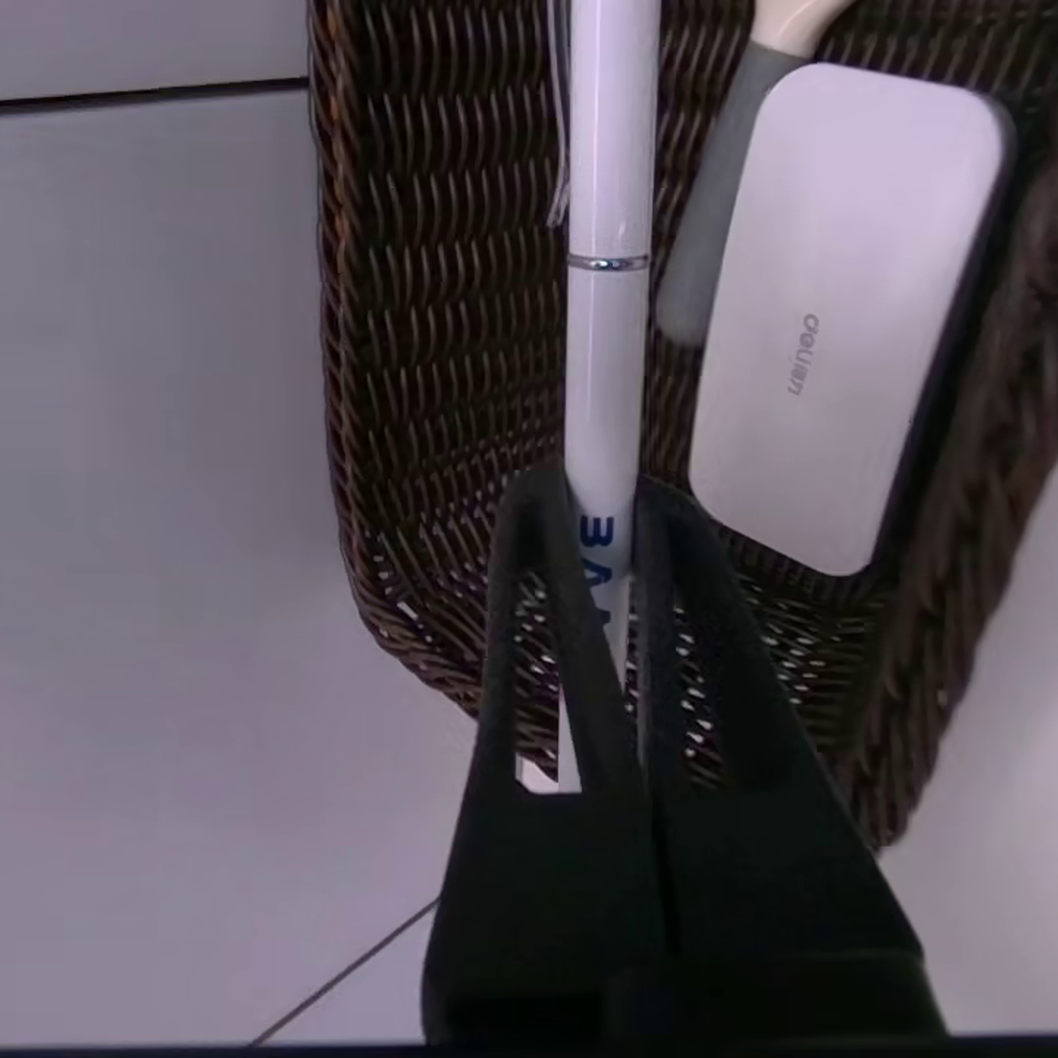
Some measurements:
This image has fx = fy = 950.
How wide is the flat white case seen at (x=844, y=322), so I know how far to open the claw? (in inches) 2 in or so.
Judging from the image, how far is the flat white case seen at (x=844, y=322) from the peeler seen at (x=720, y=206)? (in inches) The distance is about 2 in.
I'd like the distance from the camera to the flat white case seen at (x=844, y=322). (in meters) Depth: 0.23 m.
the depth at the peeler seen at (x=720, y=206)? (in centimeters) The depth is 25 cm.
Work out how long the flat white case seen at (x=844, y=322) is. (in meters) Around 0.12 m, longest side.
